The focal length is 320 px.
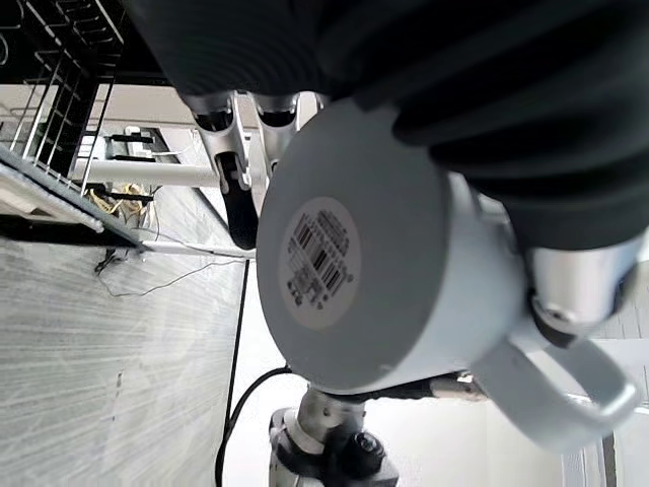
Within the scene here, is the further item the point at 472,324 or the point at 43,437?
the point at 43,437

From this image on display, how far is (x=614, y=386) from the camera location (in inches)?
3.25

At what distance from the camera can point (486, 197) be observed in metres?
0.067

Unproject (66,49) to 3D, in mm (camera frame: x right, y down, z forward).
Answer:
(-400, -322, 470)

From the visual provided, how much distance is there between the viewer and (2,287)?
0.832 meters

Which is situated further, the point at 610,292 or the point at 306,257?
the point at 306,257

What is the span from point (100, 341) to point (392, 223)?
149.8cm

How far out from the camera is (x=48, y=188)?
0.308 metres

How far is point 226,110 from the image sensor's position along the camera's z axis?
109mm

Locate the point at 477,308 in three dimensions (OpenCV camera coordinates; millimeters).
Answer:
(33, 11, 72)

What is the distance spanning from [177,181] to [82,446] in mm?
1116

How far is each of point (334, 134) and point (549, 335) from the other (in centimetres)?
7.5

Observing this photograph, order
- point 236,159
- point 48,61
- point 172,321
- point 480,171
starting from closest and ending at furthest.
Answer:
point 480,171 < point 236,159 < point 48,61 < point 172,321

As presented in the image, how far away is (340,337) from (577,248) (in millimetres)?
55

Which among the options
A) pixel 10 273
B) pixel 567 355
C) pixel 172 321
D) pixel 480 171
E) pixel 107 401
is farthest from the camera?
pixel 172 321

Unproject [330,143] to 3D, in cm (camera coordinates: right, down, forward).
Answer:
(0.0, -3.1, 8.3)

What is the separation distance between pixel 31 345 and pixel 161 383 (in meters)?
0.891

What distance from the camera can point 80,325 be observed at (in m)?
1.115

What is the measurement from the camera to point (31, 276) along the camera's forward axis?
0.912 m

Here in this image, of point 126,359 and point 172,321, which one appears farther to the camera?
point 172,321

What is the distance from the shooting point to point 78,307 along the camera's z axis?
1101 millimetres

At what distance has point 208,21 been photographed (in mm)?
60

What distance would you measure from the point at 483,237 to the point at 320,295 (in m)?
0.043
